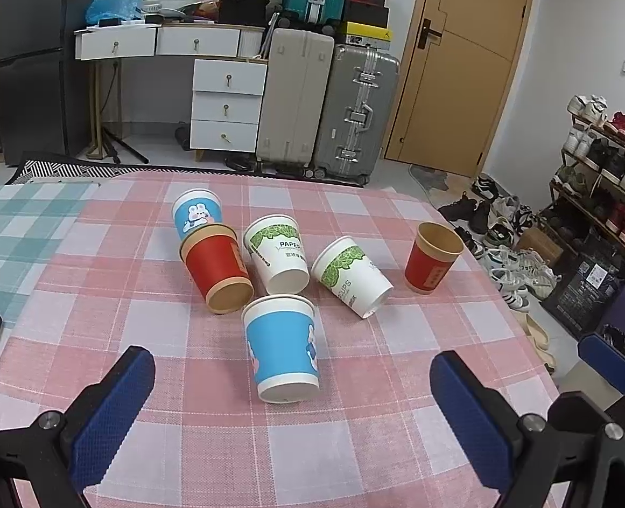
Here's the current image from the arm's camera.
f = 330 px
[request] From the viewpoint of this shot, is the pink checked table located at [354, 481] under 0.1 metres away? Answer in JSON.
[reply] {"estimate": false}
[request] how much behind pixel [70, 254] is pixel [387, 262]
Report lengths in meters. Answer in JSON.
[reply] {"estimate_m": 0.14}
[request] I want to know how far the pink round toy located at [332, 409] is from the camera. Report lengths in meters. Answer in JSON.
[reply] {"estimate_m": null}
